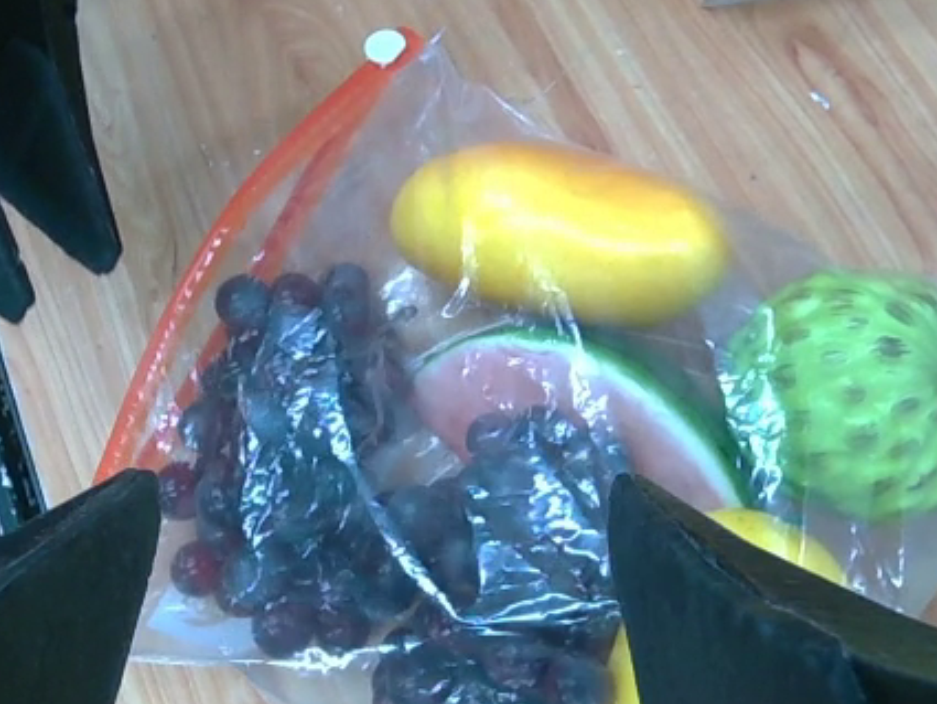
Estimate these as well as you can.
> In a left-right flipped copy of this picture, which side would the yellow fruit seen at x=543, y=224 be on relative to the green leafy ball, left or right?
Right
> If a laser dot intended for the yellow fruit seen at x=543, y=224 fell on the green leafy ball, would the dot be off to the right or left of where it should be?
Right
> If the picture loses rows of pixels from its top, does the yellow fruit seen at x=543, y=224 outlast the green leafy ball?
No
